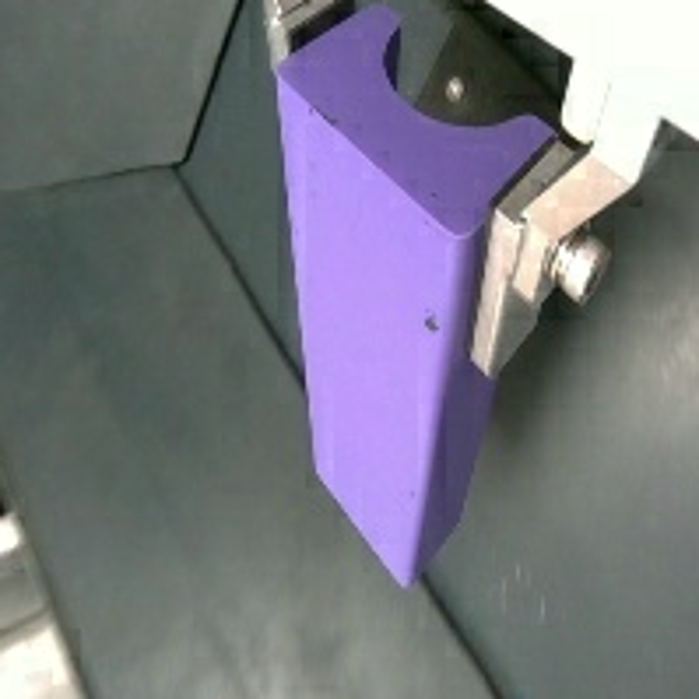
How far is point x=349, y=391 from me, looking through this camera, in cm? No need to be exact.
18 centimeters
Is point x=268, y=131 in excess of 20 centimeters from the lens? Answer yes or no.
yes
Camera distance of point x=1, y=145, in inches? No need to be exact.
19 inches
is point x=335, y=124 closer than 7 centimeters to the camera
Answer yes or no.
no
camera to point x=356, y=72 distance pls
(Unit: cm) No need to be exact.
13 centimeters
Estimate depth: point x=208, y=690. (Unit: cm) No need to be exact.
35 centimeters
